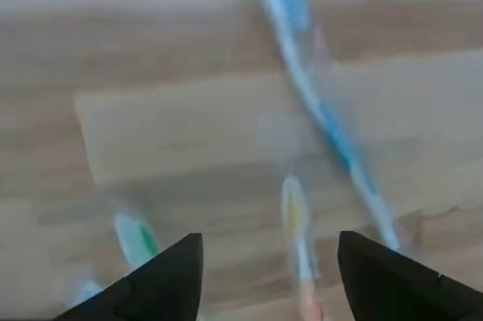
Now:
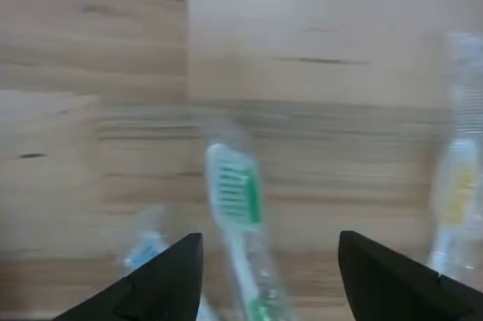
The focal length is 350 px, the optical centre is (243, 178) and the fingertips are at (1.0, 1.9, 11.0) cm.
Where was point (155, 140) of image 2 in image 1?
[77, 219]
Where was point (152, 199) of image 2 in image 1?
[84, 258]
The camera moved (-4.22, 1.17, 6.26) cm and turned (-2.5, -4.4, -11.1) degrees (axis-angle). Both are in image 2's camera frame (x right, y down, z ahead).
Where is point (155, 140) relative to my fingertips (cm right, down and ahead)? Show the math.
Same point in image 1: (77, 219)
Lens distortion: small
Corrected for the turn = (77, 219) rotated by (2.5, 4.4, 11.1) degrees = (106, 174)
Disparity in x = 106 − 155 = -49 px
Pixels from centre = 106 − 243 = -137 px
Depth = (focal length × move right − pixels from centre × move ahead) / disparity = (350 × (-4.22) − (-137) × 6.26) / (-49) = (-1477 − (-857.62)) / (-49) = -619.38 / (-49) = 12.6 cm
Right of the camera = (x − centre x) × depth / focal length = (155 − 243) × 12.6 / 350 = -3.2 cm
Down from the camera = (y − centre y) × depth / focal length = (140 − 178) × 12.6 / 350 = -1.4 cm
From the fingertips = (right, down, depth) − fingertips = (-3.2, -1.4, 12.6) − (1.0, 1.9, 11.0) = (-4.2, -3.3, 1.6) cm
Between the fingers? no
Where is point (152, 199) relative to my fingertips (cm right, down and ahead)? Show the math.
Same point in image 1: (84, 258)
Lens distortion: small
Corrected for the turn = (84, 258) rotated by (2.5, 4.4, 11.1) degrees = (106, 212)
Disparity in x = 106 − 152 = -46 px
Pixels from centre = 106 − 243 = -137 px
Depth = (focal length × move right − pixels from centre × move ahead) / disparity = (350 × (-4.22) − (-137) × 6.26) / (-46) = (-1477 − (-857.62)) / (-46) = -619.38 / (-46) = 13.5 cm
Right of the camera = (x − centre x) × depth / focal length = (152 − 243) × 13.5 / 350 = -3.5 cm
Down from the camera = (y − centre y) × depth / focal length = (199 − 178) × 13.5 / 350 = 0.8 cm
From the fingertips = (right, down, depth) − fingertips = (-3.5, 0.8, 13.5) − (1.0, 1.9, 11.0) = (-4.5, -1.1, 2.5) cm
Between the fingers? no
